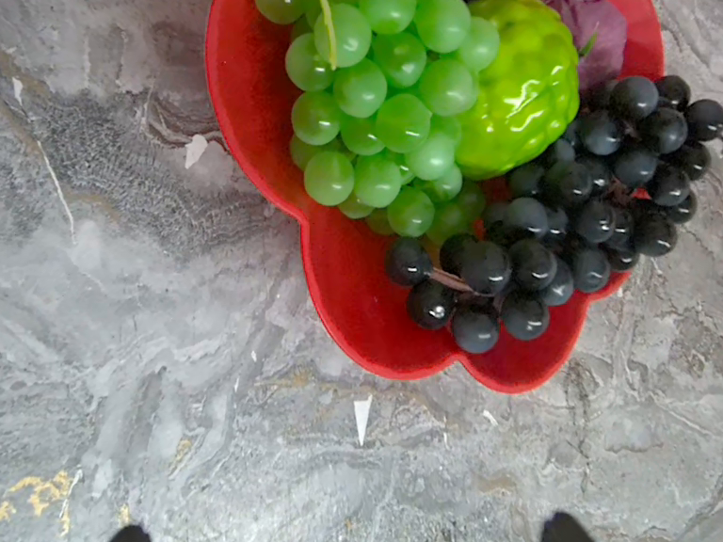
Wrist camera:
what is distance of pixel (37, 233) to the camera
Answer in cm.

Maybe 20.3cm.

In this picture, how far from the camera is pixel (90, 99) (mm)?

The camera is 208mm from pixel (90, 99).

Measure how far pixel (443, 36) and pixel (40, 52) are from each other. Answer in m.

~0.132m

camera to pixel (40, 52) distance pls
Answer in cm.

Somewhere near 19.8cm.

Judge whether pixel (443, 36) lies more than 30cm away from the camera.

Nope.

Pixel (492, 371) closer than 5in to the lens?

Nope.

